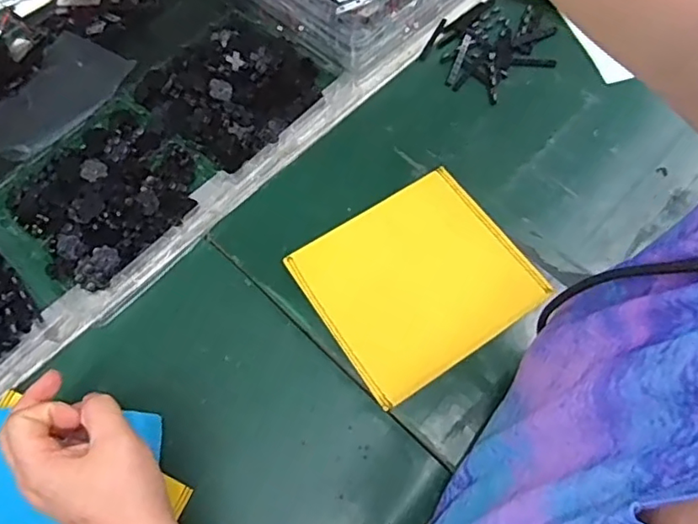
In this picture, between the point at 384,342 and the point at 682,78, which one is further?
the point at 384,342

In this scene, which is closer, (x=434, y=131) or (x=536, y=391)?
(x=536, y=391)

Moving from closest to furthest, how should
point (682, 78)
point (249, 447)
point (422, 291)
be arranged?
point (682, 78) → point (249, 447) → point (422, 291)

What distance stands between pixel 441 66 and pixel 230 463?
42.3 centimetres

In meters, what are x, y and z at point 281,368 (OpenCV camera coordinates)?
(-0.054, 0.085, 0.455)

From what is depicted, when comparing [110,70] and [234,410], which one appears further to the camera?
[110,70]

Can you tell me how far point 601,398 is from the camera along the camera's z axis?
0.271 metres

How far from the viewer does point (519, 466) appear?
0.320 metres

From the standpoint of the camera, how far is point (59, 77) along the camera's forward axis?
0.575 meters

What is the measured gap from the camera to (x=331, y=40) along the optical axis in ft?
1.812

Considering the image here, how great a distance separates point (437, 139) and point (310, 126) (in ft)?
0.401

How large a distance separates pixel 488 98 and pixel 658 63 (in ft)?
1.075

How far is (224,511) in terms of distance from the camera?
0.410 m

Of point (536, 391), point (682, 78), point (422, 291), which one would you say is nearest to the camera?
point (682, 78)

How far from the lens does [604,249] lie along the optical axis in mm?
491

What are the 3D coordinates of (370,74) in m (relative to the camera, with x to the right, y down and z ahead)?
(0.022, -0.189, 0.576)

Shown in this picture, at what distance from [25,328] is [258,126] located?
26.7 cm

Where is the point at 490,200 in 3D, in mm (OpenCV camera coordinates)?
(127, -55, 515)

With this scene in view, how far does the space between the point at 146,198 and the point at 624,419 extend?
16.33 inches

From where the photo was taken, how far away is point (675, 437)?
0.790 feet

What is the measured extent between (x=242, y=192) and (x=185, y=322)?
0.427 feet

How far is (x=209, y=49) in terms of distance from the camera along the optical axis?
573mm

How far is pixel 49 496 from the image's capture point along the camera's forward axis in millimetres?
334
